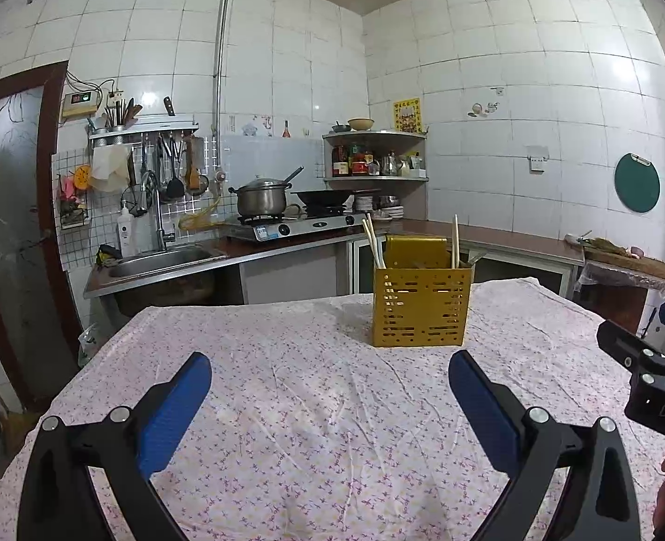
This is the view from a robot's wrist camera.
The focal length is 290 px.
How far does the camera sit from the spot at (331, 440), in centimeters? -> Roughly 26.6 centimeters
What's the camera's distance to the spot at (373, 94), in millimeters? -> Roughly 2140 millimeters
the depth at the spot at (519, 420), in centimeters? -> Roughly 6.2 centimeters
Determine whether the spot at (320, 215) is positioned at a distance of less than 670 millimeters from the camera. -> No
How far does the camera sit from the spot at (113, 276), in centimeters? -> Roughly 89.9 centimeters
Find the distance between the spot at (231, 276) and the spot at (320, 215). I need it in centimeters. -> Roughly 67.1 centimeters
